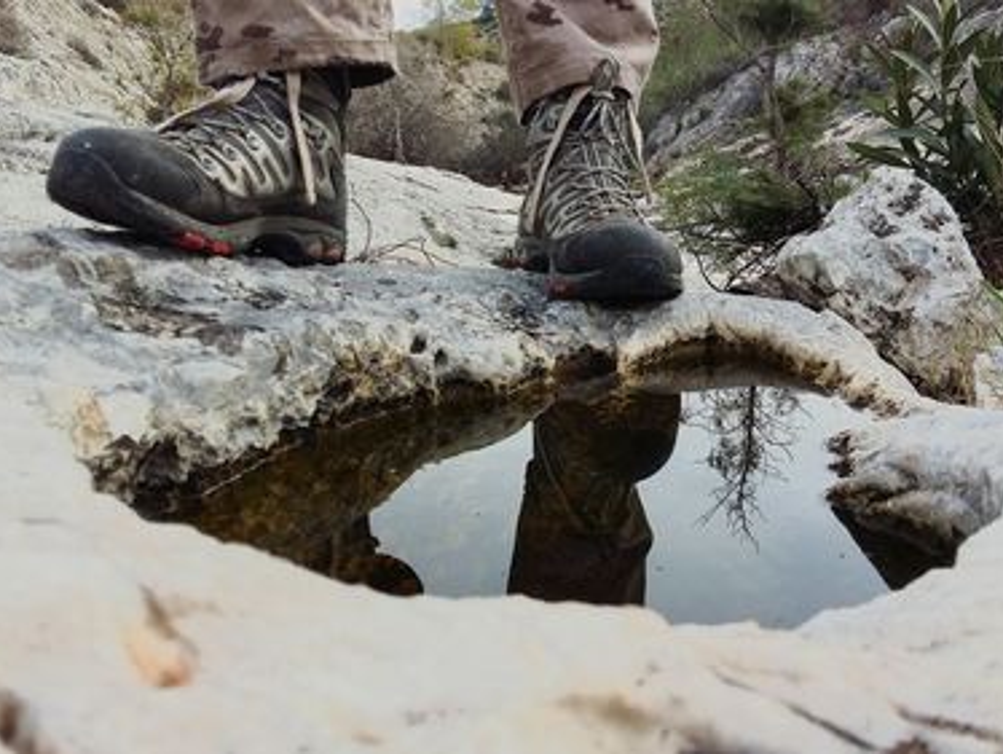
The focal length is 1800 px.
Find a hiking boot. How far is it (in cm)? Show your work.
Pixel: (223, 173)
Endpoints: (49, 186), (341, 162)
Size in pixels = sqrt((341 - 49)**2 + (186 - 162)**2) = 293 px
Actual size ~ 26.2 cm
Depth = focal length * actual size / size in pixels = 1800 * 26.2 / 293 = 161.0 cm
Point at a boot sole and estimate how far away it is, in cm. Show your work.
Pixel: (175, 226)
Endpoints: (49, 183), (344, 258)
Size in pixels = sqrt((344 - 49)**2 + (258 - 183)**2) = 304 px
Actual size ~ 25.5 cm
Depth = focal length * actual size / size in pixels = 1800 * 25.5 / 304 = 151.0 cm
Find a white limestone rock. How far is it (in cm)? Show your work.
Pixel: (897, 277)
Endpoints: (832, 210), (972, 360)
Size in pixels = sqrt((972 - 832)**2 + (360 - 210)**2) = 205 px
Actual size ~ 23.7 cm
Depth = focal length * actual size / size in pixels = 1800 * 23.7 / 205 = 208.1 cm
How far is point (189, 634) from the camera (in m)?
0.863
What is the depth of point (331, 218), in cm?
171.9
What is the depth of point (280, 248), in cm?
168.8
